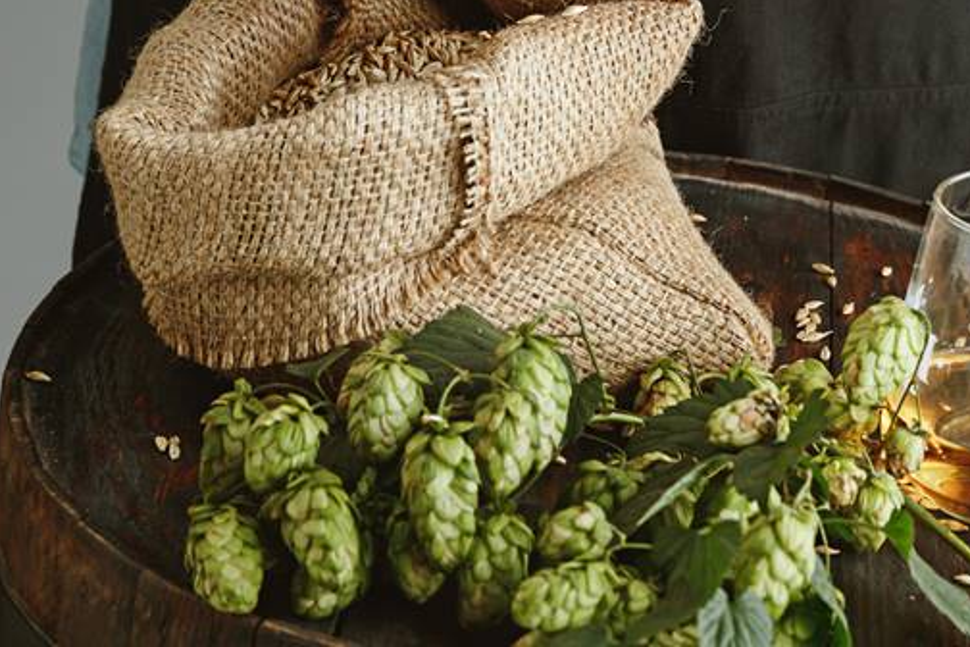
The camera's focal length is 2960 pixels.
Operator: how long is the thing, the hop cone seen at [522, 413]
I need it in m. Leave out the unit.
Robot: 0.05
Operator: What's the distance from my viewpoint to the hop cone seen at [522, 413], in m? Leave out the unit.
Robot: 0.86
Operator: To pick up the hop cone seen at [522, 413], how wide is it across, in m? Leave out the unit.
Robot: 0.03
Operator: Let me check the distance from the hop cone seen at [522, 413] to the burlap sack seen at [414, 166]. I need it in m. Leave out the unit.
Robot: 0.11
